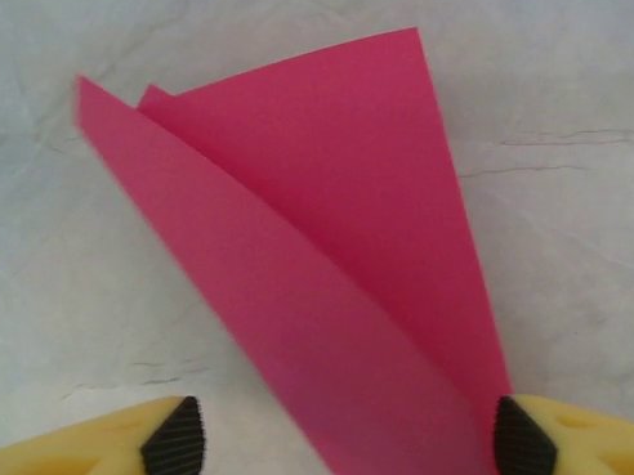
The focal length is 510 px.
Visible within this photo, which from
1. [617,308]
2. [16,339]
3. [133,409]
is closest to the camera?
[133,409]

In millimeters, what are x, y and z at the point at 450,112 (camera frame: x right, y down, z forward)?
(32, -30, 120)

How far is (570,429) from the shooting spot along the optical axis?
0.238 ft

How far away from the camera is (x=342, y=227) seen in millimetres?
118

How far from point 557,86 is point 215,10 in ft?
0.285

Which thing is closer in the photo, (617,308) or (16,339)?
(617,308)

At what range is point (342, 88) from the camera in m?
0.118

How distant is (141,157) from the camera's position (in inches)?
5.06

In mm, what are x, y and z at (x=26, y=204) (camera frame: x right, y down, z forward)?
(-76, -9, 136)

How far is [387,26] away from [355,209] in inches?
1.83

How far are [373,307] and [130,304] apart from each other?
6.2 centimetres

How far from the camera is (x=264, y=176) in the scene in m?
0.121

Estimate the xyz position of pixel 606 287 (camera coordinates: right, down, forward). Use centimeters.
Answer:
(6.8, 1.2, 11.4)

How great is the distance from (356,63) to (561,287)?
72mm

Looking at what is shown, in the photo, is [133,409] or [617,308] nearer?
[133,409]

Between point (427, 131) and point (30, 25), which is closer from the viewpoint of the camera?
point (427, 131)

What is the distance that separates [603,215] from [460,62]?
5.0cm

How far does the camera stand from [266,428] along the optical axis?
0.412 feet

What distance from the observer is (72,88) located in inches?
5.29

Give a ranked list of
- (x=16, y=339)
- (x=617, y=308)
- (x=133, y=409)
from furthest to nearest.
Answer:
(x=16, y=339) > (x=617, y=308) > (x=133, y=409)

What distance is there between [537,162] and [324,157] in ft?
0.167

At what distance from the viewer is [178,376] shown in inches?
5.07

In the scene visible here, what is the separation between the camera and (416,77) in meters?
0.119
